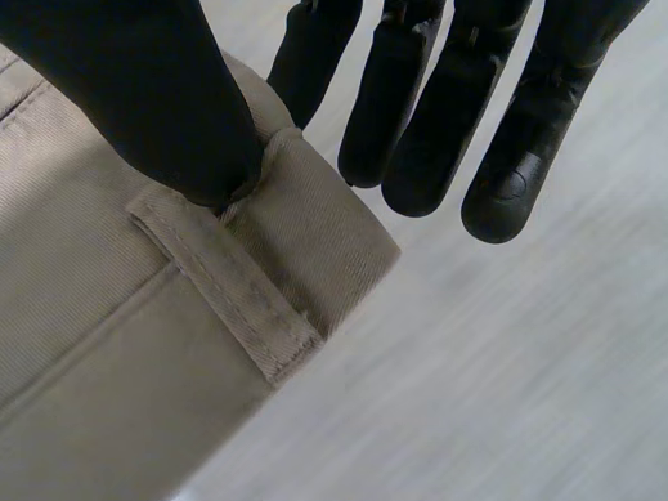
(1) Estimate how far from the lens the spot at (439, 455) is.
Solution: I'd estimate 51.1 centimetres.
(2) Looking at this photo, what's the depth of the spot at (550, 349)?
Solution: 50.0 centimetres from the camera.
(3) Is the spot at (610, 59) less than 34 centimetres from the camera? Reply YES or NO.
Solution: NO.
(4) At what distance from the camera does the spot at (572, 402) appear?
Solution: Somewhere near 49.0 centimetres.
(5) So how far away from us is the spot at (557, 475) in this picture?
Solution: 48.5 centimetres.
